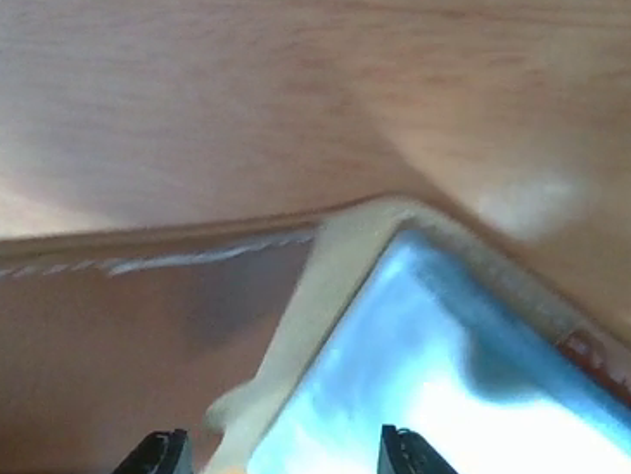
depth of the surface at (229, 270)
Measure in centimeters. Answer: Around 10cm.
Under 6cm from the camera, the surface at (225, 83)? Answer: No.
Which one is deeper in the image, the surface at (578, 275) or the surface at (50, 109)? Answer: The surface at (50, 109).
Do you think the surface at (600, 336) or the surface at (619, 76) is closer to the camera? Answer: The surface at (619, 76).
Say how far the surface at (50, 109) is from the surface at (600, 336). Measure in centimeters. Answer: Around 12cm.
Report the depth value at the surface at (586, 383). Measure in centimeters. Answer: Around 9cm.
